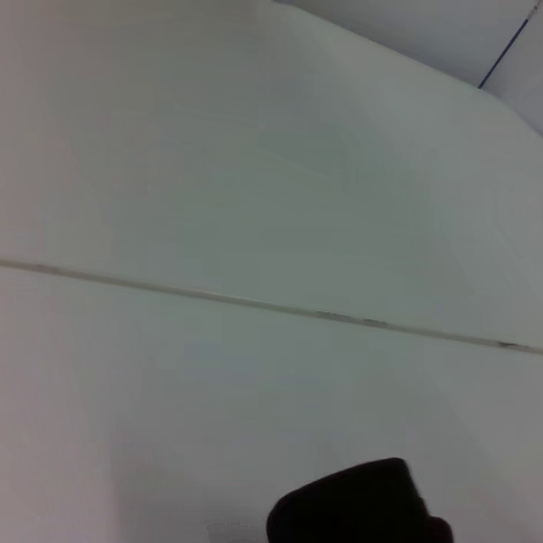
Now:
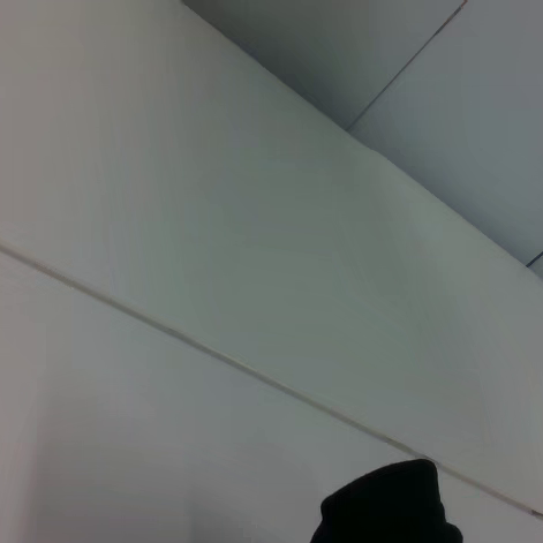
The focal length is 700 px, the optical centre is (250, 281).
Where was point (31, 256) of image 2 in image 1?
out of view
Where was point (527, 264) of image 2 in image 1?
[478, 85]
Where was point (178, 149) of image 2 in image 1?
[33, 58]
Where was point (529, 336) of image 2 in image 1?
[487, 161]
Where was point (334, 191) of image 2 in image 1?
[242, 62]
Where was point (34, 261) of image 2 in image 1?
out of view
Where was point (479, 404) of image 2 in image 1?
[431, 248]
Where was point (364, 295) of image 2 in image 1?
[287, 167]
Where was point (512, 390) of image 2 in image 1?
[470, 223]
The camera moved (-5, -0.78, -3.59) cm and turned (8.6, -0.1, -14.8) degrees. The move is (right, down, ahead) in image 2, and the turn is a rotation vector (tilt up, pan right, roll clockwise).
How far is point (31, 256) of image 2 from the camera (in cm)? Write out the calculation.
In image 1: out of view, so can't triangulate
Depth by eye ≈ 28.6 cm
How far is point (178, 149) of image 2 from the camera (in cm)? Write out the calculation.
In image 1: (33, 58)
Lens distortion: small
With the camera's turn undone = (33, 58) rotated by (-8.6, 0.1, 14.8) degrees = (91, 123)
Parallax in x = 91 − 178 = -87 px
Pixels from centre = 91 − 250 = -159 px
Depth = (focal length × move right − pixels from centre × move ahead) ÷ parallax = (700 × (-5) − (-159) × (-3.59)) ÷ (-87) = (-3500 − 570.81) ÷ (-87) = -4070.81 ÷ (-87) = 46.8 cm
